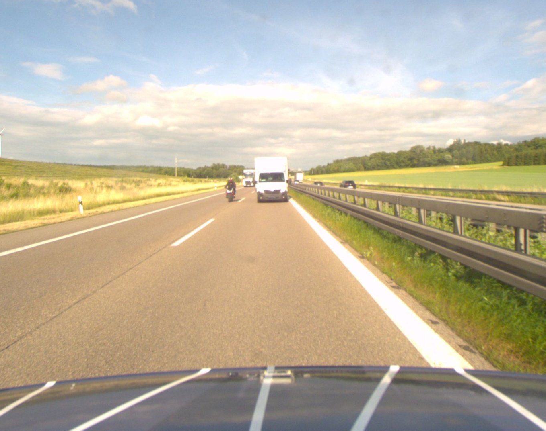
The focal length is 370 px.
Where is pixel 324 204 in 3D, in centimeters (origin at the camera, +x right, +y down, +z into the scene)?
(228, -54, 1615)

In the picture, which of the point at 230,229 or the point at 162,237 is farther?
the point at 230,229

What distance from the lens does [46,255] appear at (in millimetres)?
8912

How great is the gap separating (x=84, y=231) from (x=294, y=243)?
27.0 feet

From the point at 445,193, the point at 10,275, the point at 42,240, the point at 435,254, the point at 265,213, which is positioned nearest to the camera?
the point at 435,254

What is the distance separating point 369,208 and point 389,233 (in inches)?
145

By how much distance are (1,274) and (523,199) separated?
26998 mm

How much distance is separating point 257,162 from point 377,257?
19.2 m

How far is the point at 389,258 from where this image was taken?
6.87m

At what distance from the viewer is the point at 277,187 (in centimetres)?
2352

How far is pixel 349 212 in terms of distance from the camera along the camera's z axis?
10.7 meters

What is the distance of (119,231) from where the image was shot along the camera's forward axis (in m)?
12.7

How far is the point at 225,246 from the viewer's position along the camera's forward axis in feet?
30.7

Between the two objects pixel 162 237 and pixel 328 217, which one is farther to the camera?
pixel 328 217

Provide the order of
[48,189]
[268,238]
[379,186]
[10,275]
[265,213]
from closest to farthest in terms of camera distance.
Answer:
[10,275] < [268,238] < [265,213] < [48,189] < [379,186]

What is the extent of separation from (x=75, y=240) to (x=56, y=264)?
11.4ft

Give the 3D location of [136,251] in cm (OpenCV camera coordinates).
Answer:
(-329, 85, 895)

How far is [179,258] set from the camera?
7.95 metres

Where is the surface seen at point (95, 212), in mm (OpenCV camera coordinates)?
(-10462, -228, 21753)

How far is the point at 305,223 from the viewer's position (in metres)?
13.6

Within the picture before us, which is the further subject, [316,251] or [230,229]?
[230,229]

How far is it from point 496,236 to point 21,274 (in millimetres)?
7899

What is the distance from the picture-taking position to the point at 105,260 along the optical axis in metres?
8.03
